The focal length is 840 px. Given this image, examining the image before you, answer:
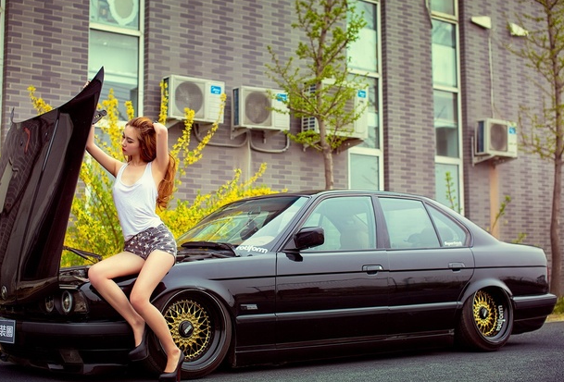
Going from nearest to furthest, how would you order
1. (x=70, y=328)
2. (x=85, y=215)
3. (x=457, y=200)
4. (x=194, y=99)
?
(x=70, y=328)
(x=85, y=215)
(x=194, y=99)
(x=457, y=200)

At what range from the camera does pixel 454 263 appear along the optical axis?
7124 millimetres

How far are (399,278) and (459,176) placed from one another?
29.6ft

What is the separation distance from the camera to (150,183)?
5.64 meters

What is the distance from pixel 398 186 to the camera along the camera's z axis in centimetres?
1419

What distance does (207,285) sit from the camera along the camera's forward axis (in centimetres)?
570

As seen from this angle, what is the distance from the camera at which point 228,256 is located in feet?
19.7

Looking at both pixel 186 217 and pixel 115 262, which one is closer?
pixel 115 262

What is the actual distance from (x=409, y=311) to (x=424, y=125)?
8360 millimetres

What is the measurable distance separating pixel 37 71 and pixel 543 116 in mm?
9888

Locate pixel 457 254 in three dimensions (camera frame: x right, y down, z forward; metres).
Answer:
(1.49, 0.55, 7.20)

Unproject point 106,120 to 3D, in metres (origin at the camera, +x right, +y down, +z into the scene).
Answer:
(-2.27, -0.91, 10.84)

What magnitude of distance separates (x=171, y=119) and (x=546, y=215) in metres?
8.39

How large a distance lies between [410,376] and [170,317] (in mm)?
1691

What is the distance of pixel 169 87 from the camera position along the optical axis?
1133cm

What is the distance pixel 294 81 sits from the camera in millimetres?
11877

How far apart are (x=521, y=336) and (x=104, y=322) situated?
4.98m

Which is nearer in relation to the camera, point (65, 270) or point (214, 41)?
point (65, 270)

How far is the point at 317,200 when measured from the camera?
6658 millimetres

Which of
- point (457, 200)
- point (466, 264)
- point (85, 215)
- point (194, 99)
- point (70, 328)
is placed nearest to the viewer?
point (70, 328)

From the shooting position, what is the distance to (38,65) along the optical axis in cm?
1069

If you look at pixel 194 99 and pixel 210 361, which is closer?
pixel 210 361

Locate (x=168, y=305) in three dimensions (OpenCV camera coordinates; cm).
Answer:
(-75, 76, 557)
